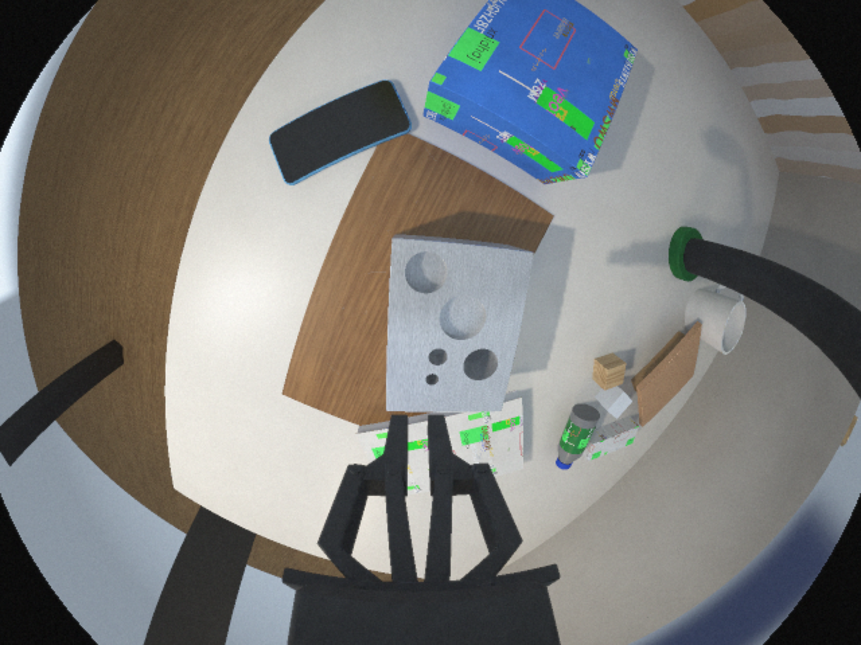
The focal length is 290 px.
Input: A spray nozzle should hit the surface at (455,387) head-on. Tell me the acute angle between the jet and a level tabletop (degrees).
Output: 90 degrees
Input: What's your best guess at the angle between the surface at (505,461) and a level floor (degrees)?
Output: 0 degrees
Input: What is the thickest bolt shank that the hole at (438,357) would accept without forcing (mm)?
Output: 18 mm
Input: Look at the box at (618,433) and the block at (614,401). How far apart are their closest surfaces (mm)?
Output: 50 mm
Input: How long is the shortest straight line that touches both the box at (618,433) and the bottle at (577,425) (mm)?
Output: 13 mm
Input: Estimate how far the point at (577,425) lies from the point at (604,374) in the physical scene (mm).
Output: 89 mm
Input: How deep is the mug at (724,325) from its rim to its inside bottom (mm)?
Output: 92 mm
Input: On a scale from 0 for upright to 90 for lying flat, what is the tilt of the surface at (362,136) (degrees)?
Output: 90 degrees
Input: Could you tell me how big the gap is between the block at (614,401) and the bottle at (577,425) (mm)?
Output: 11 mm
